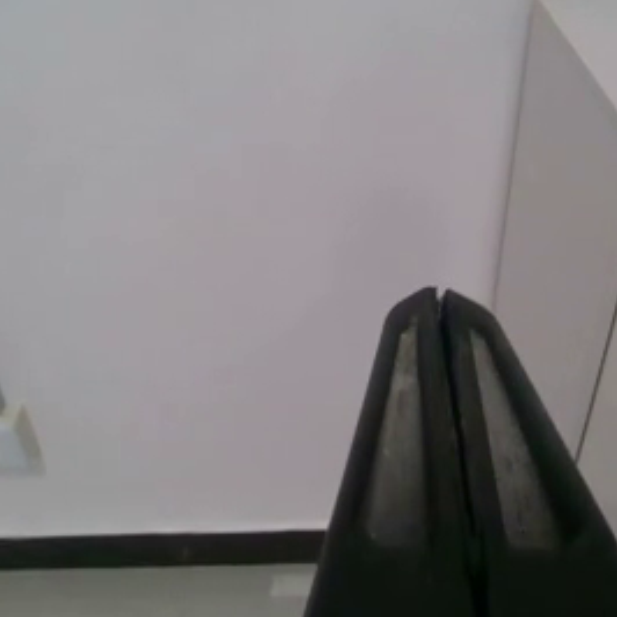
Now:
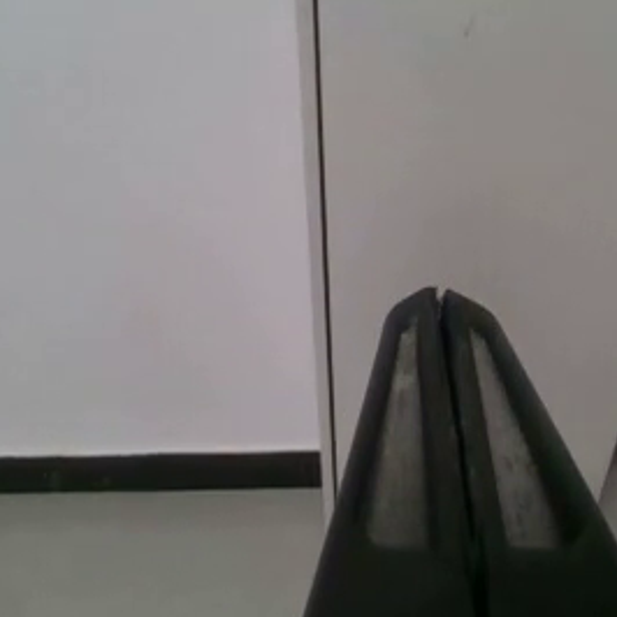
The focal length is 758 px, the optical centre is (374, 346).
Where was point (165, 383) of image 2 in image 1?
[310, 466]
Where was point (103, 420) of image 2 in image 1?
[242, 500]
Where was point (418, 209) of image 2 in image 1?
out of view
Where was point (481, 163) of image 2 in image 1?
out of view
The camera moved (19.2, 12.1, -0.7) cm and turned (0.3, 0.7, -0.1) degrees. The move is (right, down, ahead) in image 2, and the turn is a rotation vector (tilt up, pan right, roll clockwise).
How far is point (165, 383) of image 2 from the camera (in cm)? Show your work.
Match in image 1: (310, 466)
Lens distortion: small
Corrected for the turn = (310, 466) rotated by (-0.3, -0.7, 0.1) degrees = (300, 470)
Shift in x = 300 - 165 = 135 px
Pixels from centre = 300 - 374 = -74 px
Depth = (focal length × move right - pixels from centre × move ahead) / shift = (758 × 19.2 - (-74) × (-0.7)) / 135 = (14553.6 - 51.8) / 135 = 14501.8 / 135 = 107.4 cm
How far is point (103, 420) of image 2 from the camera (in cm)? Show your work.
Match in image 1: (242, 500)
Lens distortion: small
Corrected for the turn = (242, 500) rotated by (-0.3, -0.7, 0.1) degrees = (232, 504)
Shift in x = 232 - 103 = 129 px
Pixels from centre = 232 - 374 = -142 px
Depth = (focal length × move right - pixels from centre × move ahead) / shift = (758 × 19.2 - (-142) × (-0.7)) / 129 = (14553.6 - 99.4) / 129 = 14454.2 / 129 = 112.0 cm
